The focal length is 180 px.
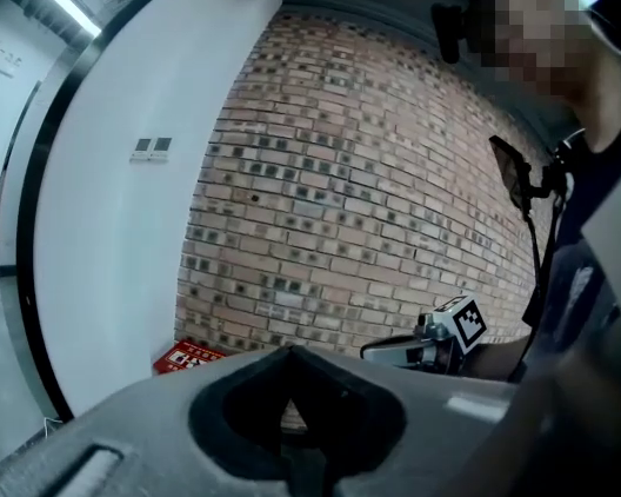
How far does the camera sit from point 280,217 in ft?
2.221

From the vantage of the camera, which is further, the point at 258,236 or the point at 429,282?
the point at 429,282

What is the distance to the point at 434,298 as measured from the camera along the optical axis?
0.755 meters

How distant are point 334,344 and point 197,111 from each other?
1122 millimetres

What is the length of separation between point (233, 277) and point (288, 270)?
0.736 feet

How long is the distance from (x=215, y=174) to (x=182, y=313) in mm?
618

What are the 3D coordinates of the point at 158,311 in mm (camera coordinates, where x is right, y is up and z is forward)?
(-600, -244, 531)

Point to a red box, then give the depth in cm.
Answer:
(188, 357), 52.4 cm

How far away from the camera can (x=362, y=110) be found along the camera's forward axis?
2.334 feet

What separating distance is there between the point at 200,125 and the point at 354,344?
1.134 meters

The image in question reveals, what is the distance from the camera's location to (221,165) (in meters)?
0.650

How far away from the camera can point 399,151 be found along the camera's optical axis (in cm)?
72.9

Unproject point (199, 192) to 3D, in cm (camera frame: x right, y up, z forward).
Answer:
(-45.4, 23.9, 64.1)

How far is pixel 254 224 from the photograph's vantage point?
667 millimetres

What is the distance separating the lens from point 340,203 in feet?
2.300

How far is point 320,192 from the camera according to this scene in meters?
0.693

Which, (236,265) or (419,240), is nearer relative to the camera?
(236,265)
